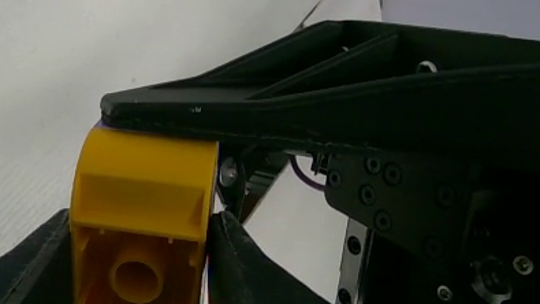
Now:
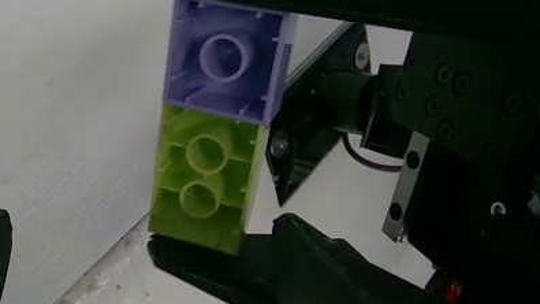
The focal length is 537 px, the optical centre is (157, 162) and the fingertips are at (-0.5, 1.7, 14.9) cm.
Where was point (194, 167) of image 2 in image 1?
[124, 297]
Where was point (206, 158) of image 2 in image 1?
[137, 286]
